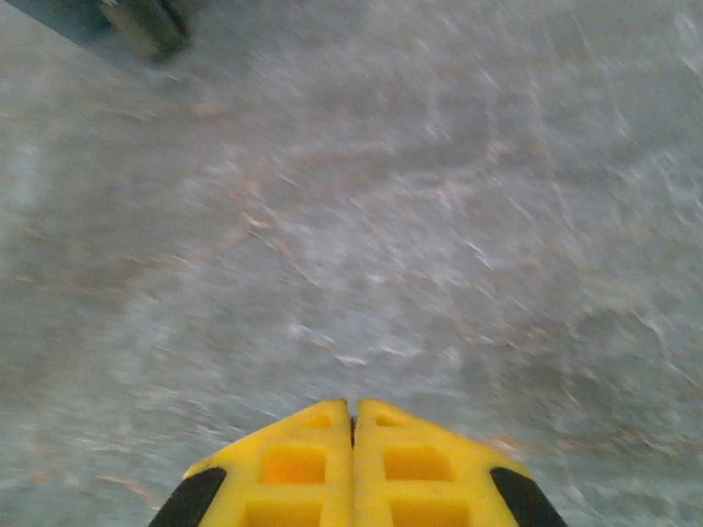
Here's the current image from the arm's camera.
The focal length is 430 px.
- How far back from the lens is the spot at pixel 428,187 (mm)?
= 155
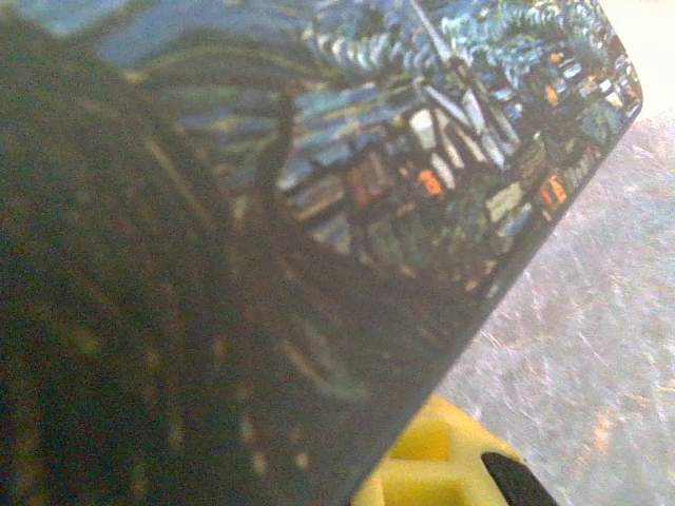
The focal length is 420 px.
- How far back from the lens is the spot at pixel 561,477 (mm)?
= 164
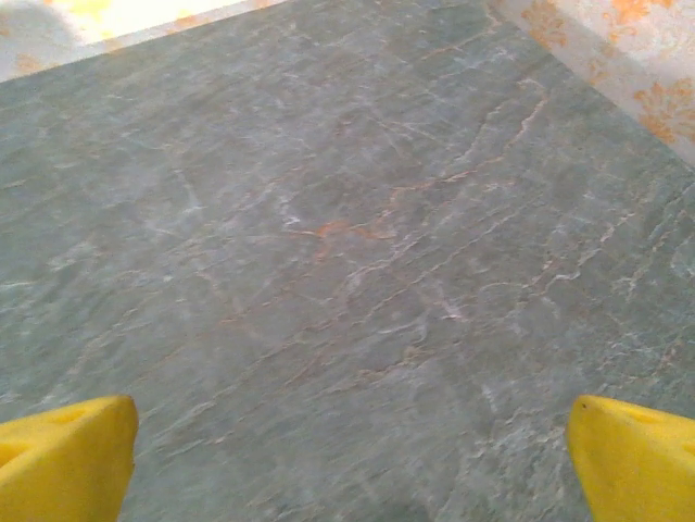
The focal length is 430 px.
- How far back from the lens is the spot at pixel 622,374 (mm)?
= 180
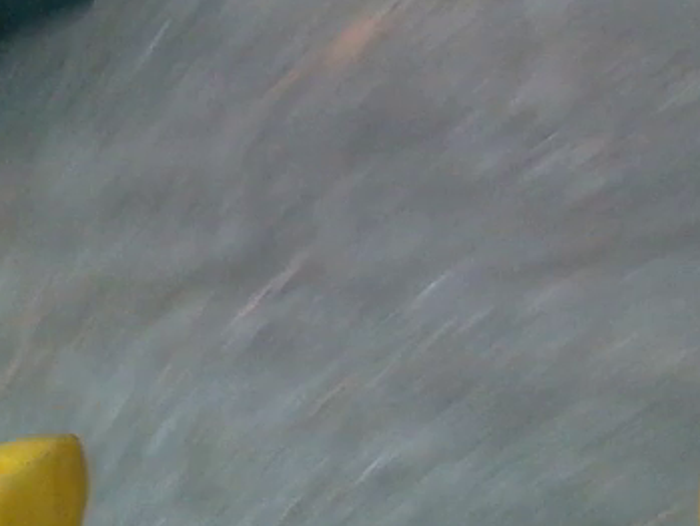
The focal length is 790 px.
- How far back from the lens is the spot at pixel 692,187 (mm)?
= 178
